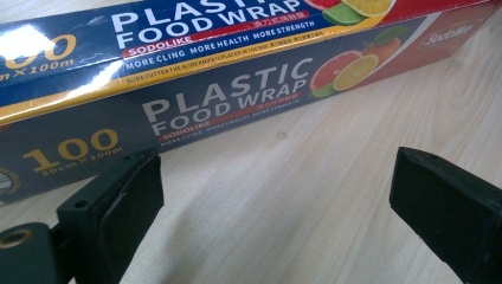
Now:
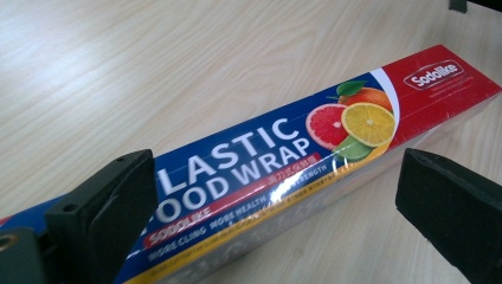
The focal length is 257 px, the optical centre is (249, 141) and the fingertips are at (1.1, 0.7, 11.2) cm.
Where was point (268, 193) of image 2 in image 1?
[251, 34]
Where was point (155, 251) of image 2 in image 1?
[133, 62]
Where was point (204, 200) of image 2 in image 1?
[186, 31]
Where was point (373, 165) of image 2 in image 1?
[363, 37]
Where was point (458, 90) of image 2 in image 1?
out of view
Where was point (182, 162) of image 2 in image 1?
[169, 6]
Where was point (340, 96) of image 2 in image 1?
out of view
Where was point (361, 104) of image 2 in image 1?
out of view
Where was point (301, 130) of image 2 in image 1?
out of view
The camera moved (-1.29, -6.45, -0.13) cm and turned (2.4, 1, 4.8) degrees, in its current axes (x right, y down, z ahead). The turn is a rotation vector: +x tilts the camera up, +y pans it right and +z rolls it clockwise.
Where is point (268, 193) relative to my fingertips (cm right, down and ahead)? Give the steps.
In image 1: (251, 34)
Lens distortion: small
Without the rotation = (251, 34) rotated by (-2.4, -1, -4.8) degrees = (238, 47)
Disparity in y = 47 − 193 = -146 px
Pixels from centre = 47 − 141 = -94 px
Depth = (focal length × move down − pixels from centre × move ahead) ÷ disparity = (257 × (-6.45) − (-94) × (-0.13)) ÷ (-146) = (-1657.65 − 12.22) ÷ (-146) = -1669.87 ÷ (-146) = 11.4 cm
Right of the camera = (x − centre x) × depth ÷ focal length = (268 − 249) × 11.4 ÷ 257 = 0.8 cm
Down from the camera = (y − centre y) × depth ÷ focal length = (193 − 141) × 11.4 ÷ 257 = 2.3 cm
From the fingertips = (right, down, depth) − fingertips = (0.8, 2.3, 11.4) − (1.1, 0.7, 11.2) = (-0.3, 1.6, 0.2) cm
Between the fingers? maybe
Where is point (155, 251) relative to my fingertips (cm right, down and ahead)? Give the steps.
In image 1: (133, 62)
Lens distortion: small
Without the rotation = (133, 62) rotated by (-2.4, -1, -4.8) degrees = (123, 83)
Disparity in y = 83 − 251 = -168 px
Pixels from centre = 83 − 141 = -58 px
Depth = (focal length × move down − pixels from centre × move ahead) ÷ disparity = (257 × (-6.45) − (-58) × (-0.13)) ÷ (-168) = (-1657.65 − 7.54) ÷ (-168) = -1665.19 ÷ (-168) = 9.9 cm
Right of the camera = (x − centre x) × depth ÷ focal length = (155 − 249) × 9.9 ÷ 257 = -3.6 cm
Down from the camera = (y − centre y) × depth ÷ focal length = (251 − 141) × 9.9 ÷ 257 = 4.2 cm
From the fingertips = (right, down, depth) − fingertips = (-3.6, 4.2, 9.9) − (1.1, 0.7, 11.2) = (-4.7, 3.5, -1.3) cm
Between the fingers? no
